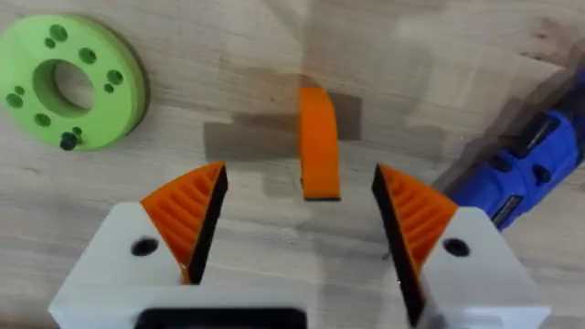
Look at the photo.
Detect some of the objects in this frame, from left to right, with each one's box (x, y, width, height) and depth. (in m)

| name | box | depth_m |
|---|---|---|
| green round plastic disc | [0, 16, 146, 134] | 0.208 |
| orange plastic block | [299, 87, 41, 113] | 0.183 |
| blue power tool | [449, 73, 136, 157] | 0.244 |

